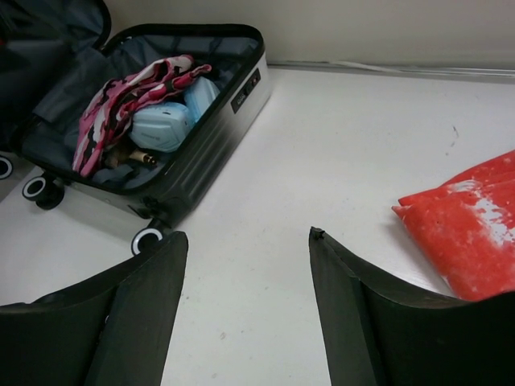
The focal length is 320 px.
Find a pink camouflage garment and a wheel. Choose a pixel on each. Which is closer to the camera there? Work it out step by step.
Pink camouflage garment: pixel (106, 120), depth: about 53.1 cm
Wheel: pixel (6, 165), depth: about 68.2 cm
Comparison: 53.1 < 68.2
Answer: pink camouflage garment
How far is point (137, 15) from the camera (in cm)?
79.9
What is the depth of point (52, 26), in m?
0.648
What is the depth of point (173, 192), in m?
0.478
